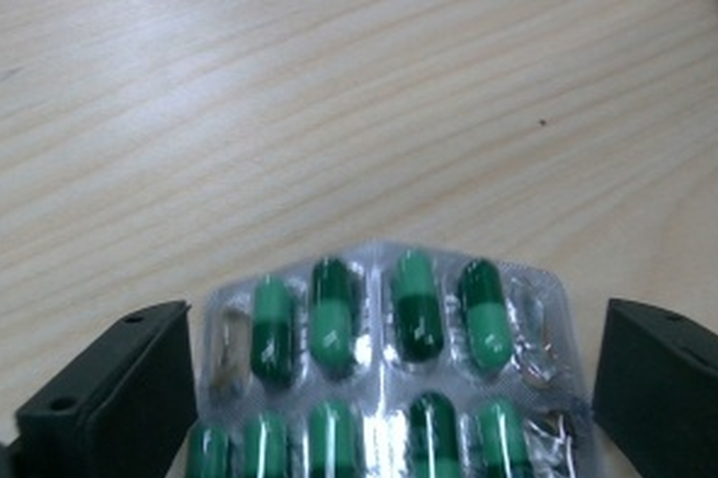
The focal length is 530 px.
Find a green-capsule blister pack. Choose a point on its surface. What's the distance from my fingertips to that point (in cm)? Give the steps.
Where the fingertips would meet: pixel (396, 326), depth ≈ 11.4 cm
Green-capsule blister pack: pixel (391, 462), depth ≈ 8.7 cm
Ahead = object depth − fingertip depth = 8.7 − 11.4 = -2.7 cm
Right of the fingertips ≈ -0.3 cm
Down from the fingertips ≈ 2.1 cm
Total distance = √(ahead² + right² + down²) = √((-2.7)² + (-0.3)² + 2.1²) = 3.4 cm
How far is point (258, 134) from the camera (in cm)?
14.2
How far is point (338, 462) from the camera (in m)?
0.086
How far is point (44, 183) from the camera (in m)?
0.137
